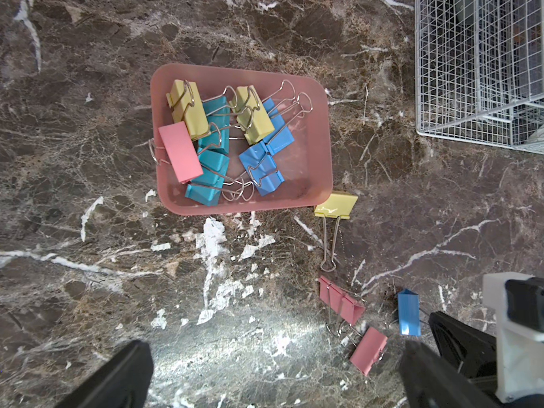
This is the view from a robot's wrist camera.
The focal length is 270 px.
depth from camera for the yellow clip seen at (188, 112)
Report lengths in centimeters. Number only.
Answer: 25.4
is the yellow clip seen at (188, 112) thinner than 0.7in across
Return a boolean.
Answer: False
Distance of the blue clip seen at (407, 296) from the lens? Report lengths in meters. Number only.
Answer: 0.367
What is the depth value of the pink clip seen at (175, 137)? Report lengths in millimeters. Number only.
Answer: 249
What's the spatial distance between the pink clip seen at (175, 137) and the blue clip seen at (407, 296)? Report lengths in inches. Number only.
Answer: 13.7
